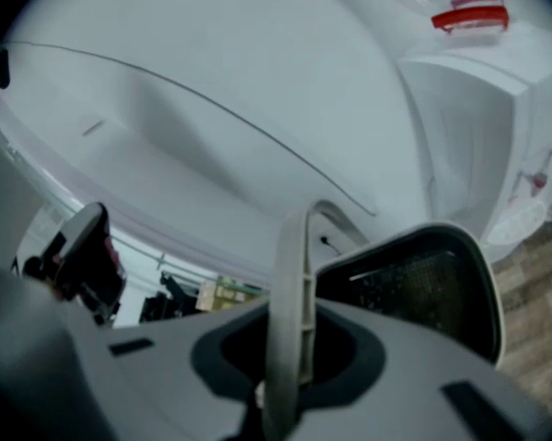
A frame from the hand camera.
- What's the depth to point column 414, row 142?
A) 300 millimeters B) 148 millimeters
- A
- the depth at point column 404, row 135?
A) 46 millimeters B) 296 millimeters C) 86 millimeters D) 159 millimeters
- B
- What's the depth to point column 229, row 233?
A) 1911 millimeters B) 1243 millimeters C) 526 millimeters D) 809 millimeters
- C
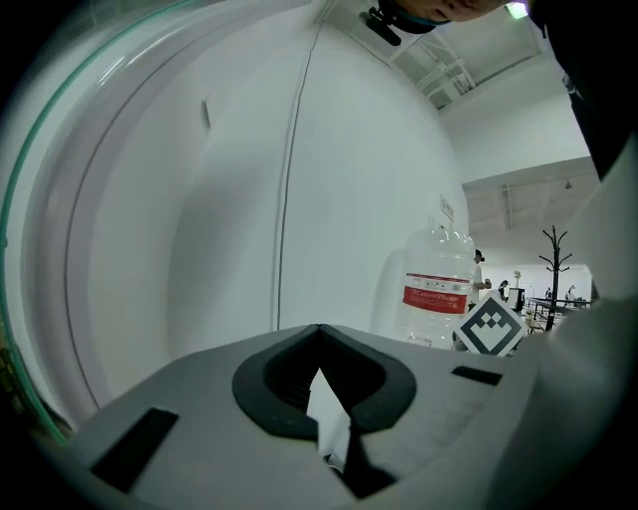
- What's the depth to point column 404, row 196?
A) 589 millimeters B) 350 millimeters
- A
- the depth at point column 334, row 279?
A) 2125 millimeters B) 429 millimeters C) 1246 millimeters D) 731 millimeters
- B
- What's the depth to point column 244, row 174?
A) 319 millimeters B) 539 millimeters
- A
